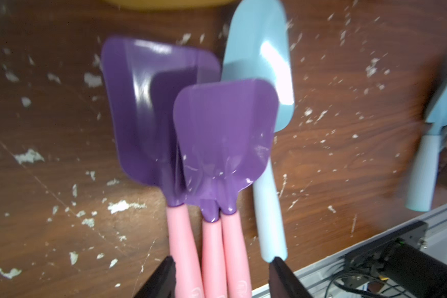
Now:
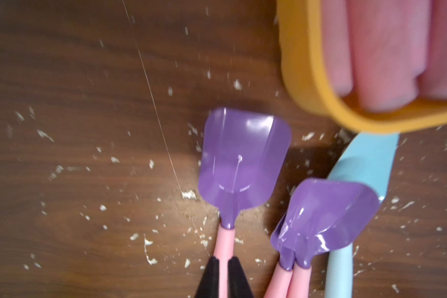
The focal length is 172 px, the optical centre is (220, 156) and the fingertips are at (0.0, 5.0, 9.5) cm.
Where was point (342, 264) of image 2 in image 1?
[265, 194]
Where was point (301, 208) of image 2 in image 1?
[194, 135]
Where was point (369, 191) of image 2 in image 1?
[263, 84]
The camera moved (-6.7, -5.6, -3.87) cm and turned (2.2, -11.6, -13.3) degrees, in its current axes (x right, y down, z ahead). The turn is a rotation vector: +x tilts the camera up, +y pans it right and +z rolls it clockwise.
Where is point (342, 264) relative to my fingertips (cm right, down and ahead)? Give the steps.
Match in image 1: (265, 194)
Lens distortion: small
Without the rotation = (265, 194) rotated by (-2.2, 11.6, 13.3) degrees = (293, 218)
Parallax in x = 293 - 342 = -49 px
Pixels from centre = 293 - 220 = 73 px
Depth = (focal length * move right - pixels from centre * move ahead) / parallax = (172 * (-6.7) - 73 * (-3.87)) / (-49) = (-1152.4 - (-282.51)) / (-49) = -869.89 / (-49) = 17.8 cm
Right of the camera ≈ 12.7 cm
Down from the camera ≈ 10.5 cm
From the fingertips = (right, down, depth) - fingertips = (12.7, 10.5, 17.8) - (0.0, 5.0, 9.5) = (12.7, 5.5, 8.3) cm
Is that point where the fingertips would close? no
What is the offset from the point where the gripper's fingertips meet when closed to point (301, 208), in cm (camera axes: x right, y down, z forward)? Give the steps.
Match in image 1: (194, 135)
Lens distortion: small
Without the rotation = (194, 135) rotated by (-2.2, 11.6, 13.3) degrees = (233, 140)
Parallax in x = 233 - 301 = -68 px
Pixels from centre = 233 - 220 = 13 px
Depth = (focal length * move right - pixels from centre * move ahead) / parallax = (172 * (-6.7) - 13 * (-3.87)) / (-68) = (-1152.4 - (-50.31)) / (-68) = -1102.09 / (-68) = 16.2 cm
Right of the camera ≈ 7.7 cm
Down from the camera ≈ 4.6 cm
From the fingertips = (right, down, depth) - fingertips = (7.7, 4.6, 16.2) - (0.0, 5.0, 9.5) = (7.7, -0.4, 6.7) cm
Is that point where the fingertips would close? no
